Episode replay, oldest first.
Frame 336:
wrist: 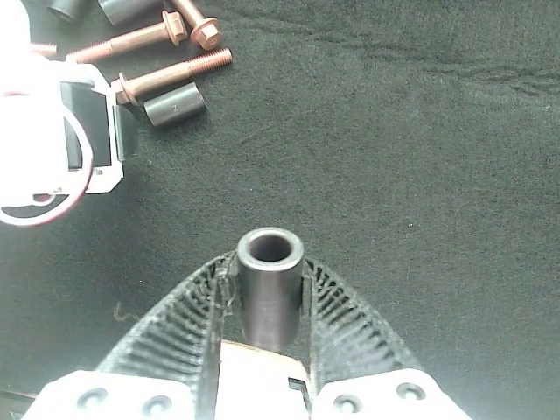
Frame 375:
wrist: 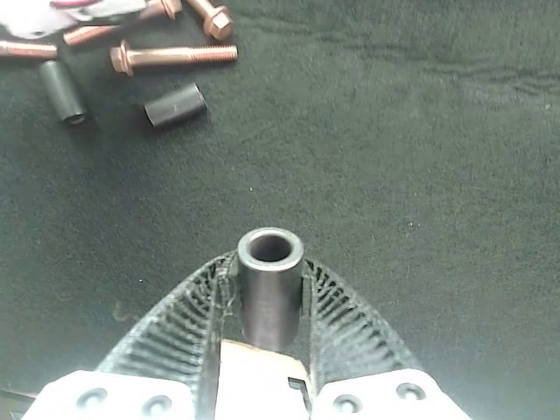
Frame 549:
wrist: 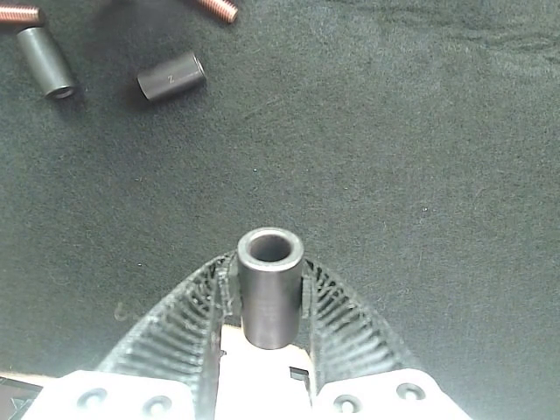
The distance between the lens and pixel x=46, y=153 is 9.3 in.
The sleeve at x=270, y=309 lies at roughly 4.7 in from the camera.
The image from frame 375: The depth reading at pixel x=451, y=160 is 10.6 in.
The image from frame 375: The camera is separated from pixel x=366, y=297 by 10.4 in.
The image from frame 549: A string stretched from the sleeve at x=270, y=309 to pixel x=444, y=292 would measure 6.9 in.
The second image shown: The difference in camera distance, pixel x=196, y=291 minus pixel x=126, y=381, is 1.3 in.
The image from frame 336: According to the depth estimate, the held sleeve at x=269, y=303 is 4.7 in from the camera.
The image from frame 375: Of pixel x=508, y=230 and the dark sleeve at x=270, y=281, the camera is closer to the dark sleeve at x=270, y=281.
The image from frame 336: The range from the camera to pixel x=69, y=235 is 10.0 in.
